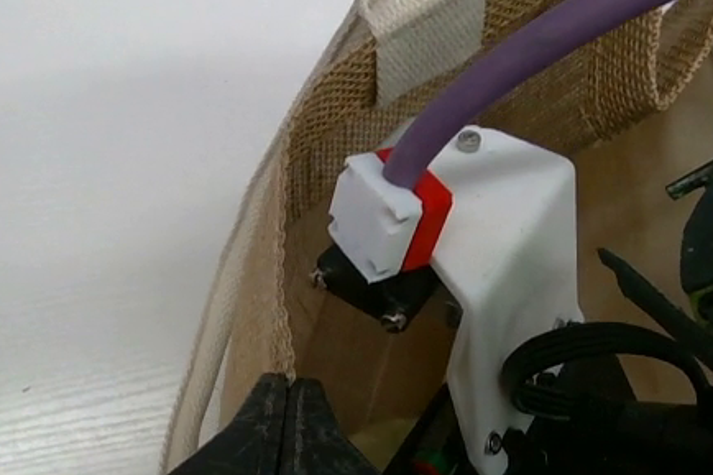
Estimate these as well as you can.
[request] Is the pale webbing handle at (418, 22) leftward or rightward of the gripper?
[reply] Going by the photo, right.
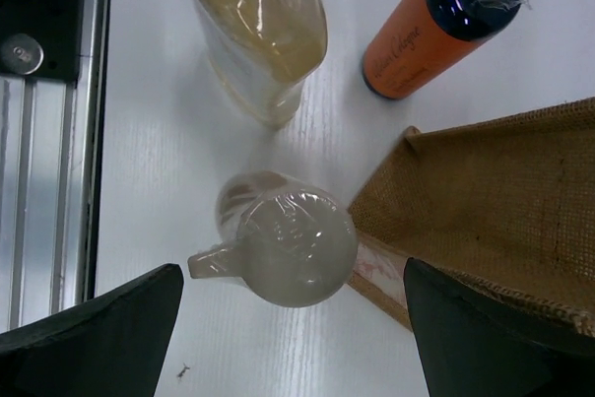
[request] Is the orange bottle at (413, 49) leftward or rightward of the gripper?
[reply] Going by the photo, right.
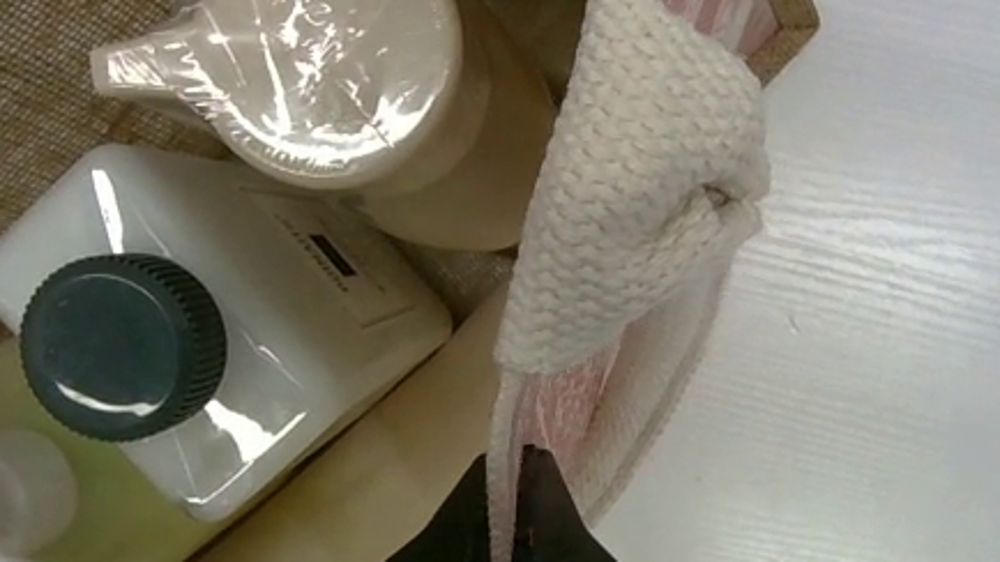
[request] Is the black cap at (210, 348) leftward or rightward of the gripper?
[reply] Going by the photo, left.
